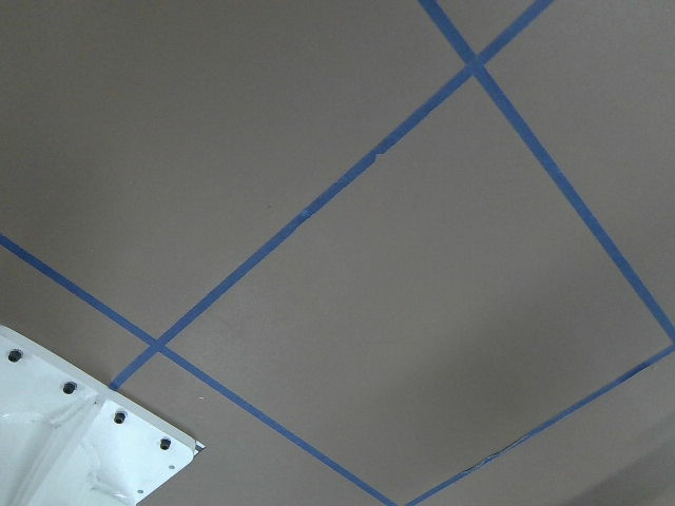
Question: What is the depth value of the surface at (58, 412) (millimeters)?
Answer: 509 millimeters

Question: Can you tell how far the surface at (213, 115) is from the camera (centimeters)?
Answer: 39.0 centimeters

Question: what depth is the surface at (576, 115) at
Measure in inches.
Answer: 16.0 inches

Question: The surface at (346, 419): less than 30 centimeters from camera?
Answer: no

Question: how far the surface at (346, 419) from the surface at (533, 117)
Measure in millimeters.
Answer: 367 millimeters

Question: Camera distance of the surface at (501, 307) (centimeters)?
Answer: 49.3 centimeters

